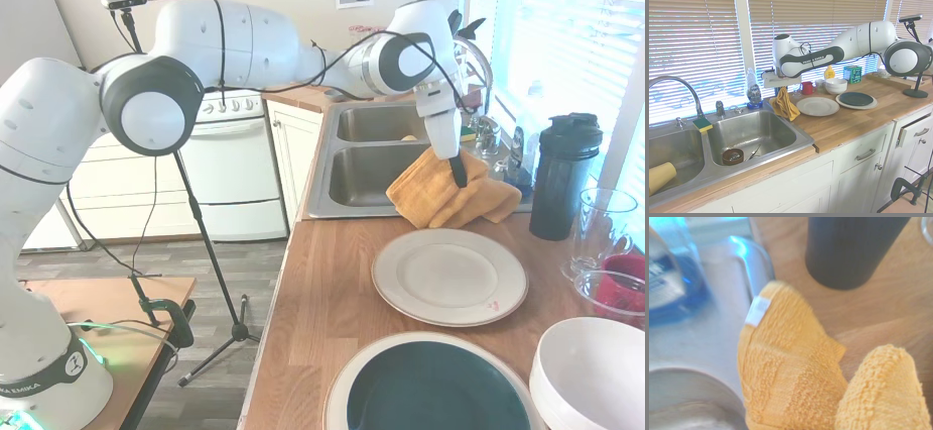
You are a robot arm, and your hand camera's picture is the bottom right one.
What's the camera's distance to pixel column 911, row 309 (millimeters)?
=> 263 mm
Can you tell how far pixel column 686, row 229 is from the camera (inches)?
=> 11.0 in
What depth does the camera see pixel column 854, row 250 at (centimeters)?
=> 20.0 cm
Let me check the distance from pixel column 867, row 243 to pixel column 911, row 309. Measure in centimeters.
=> 10.2 cm
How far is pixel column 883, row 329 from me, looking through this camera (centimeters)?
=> 25.3 cm
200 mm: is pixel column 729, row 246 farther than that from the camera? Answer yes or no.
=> Yes
